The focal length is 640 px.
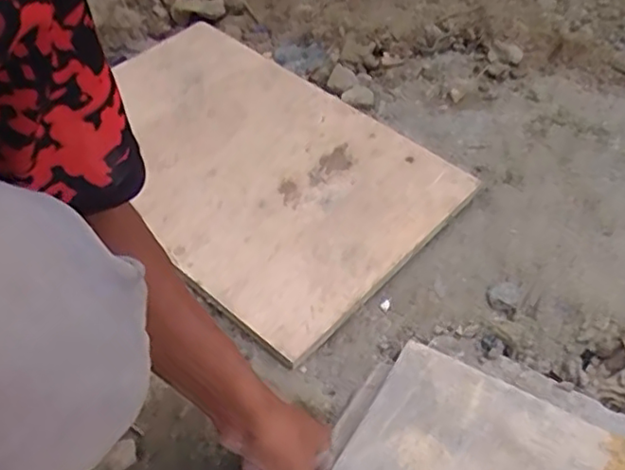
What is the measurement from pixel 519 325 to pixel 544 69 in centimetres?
56.7

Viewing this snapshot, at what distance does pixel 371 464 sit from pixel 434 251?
0.30m

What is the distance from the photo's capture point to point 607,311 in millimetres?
698

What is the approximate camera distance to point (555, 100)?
39.53 inches

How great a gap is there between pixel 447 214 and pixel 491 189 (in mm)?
103

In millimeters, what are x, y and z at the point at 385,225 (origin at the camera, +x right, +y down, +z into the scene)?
(86, -11, 756)

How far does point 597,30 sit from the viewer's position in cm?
116.5

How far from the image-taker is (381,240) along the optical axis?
732 mm

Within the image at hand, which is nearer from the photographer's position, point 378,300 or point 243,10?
point 378,300

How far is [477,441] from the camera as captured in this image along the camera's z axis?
589 mm

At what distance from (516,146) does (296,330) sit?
1.423 feet

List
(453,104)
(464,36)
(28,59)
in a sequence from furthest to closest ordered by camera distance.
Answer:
(464,36), (453,104), (28,59)

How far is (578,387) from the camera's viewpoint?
669 mm

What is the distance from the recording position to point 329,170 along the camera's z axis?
32.67 inches

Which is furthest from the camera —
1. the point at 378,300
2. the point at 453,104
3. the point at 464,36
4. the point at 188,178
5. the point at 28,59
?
the point at 464,36

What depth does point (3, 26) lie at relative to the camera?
0.24 m

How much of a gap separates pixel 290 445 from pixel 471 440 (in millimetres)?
196

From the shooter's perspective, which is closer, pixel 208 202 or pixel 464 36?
pixel 208 202

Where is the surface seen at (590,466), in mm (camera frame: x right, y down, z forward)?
(250, 209, 578)

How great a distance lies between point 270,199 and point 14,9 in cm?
54.2

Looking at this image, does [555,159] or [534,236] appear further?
[555,159]

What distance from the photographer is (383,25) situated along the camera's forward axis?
3.654 feet

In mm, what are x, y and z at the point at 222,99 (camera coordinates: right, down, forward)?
(-127, -190, 901)
